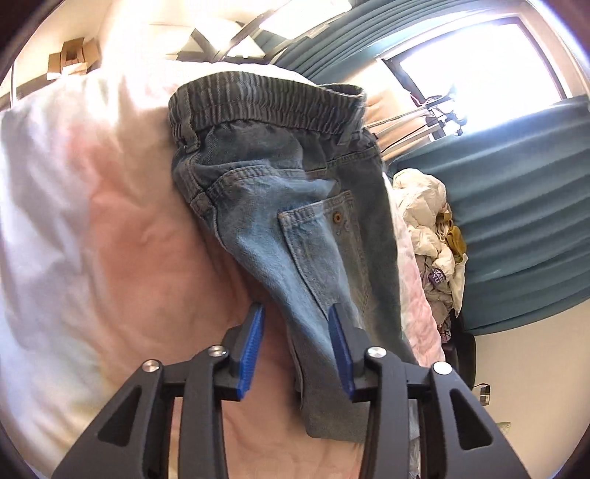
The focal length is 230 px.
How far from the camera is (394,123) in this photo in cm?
105.3

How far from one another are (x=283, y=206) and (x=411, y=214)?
961 millimetres

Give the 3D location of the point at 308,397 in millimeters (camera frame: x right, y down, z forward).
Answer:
(11, 120, 158)

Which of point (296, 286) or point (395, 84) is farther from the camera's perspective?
point (395, 84)

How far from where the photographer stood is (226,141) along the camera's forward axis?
0.15m

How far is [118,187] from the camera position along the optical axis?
122 mm

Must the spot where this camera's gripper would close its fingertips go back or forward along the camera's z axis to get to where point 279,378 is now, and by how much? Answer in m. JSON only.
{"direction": "forward", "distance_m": 0.045}

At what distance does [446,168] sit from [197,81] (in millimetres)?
1441

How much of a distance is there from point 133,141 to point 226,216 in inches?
4.37

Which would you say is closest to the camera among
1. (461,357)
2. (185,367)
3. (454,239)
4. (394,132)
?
(185,367)

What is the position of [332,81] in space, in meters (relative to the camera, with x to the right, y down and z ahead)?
(0.251, -1.119, 1.157)

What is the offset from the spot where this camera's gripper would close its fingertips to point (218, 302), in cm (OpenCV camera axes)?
(-5.8, 0.4, 3.3)

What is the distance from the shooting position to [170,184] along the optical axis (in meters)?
0.15

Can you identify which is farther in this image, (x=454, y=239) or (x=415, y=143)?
(x=415, y=143)

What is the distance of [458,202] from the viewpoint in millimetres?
1164

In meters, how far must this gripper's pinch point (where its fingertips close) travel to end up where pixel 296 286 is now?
0.02

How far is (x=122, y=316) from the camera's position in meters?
0.11

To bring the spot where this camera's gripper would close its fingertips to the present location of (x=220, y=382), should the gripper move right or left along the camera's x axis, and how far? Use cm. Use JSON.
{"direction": "left", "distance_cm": 2.5}

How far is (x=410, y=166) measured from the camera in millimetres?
1212

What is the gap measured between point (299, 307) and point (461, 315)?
2.06 metres

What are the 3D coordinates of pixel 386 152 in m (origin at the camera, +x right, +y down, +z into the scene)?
(0.551, -0.594, 1.184)

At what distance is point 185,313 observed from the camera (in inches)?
5.62

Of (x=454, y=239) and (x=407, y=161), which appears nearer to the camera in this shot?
(x=454, y=239)

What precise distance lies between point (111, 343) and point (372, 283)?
28.3 cm

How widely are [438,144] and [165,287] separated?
4.797ft

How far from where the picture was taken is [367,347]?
81mm

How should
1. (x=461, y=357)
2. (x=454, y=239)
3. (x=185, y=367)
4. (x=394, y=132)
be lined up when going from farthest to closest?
(x=461, y=357) → (x=394, y=132) → (x=454, y=239) → (x=185, y=367)
